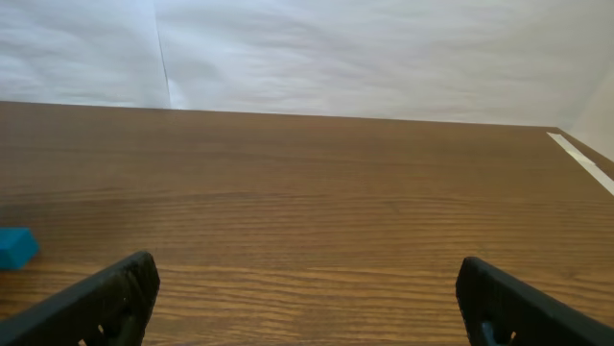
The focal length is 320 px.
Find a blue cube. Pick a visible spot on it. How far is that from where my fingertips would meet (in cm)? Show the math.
Where the fingertips would meet: pixel (306, 273), depth ≈ 9.9 cm
Blue cube: pixel (17, 243), depth ≈ 28.3 cm
Forward = object depth − fingertip depth = 28.3 − 9.9 = 18.4 cm
Right of the fingertips ≈ -26.2 cm
Down from the fingertips ≈ 3.0 cm
Distance = √(forward² + right² + down²) = √(18.4² + (-26.2)² + 3.0²) = 32.2 cm
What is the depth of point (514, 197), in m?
0.431
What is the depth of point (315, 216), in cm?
37.4
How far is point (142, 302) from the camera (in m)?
0.092
